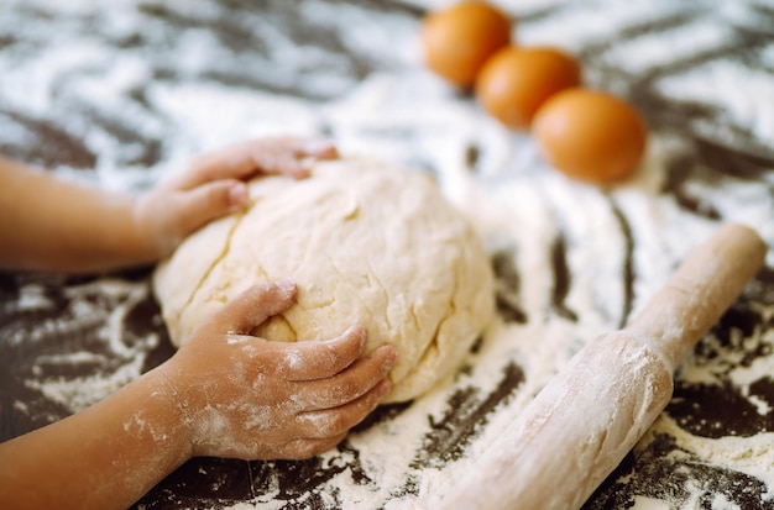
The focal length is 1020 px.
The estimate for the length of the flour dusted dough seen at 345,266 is 138 millimetres.
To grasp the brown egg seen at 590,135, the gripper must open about 47 millimetres.
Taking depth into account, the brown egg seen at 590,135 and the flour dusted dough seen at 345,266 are 170 millimetres apart.
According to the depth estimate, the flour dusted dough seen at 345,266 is 439 millimetres from the camera.
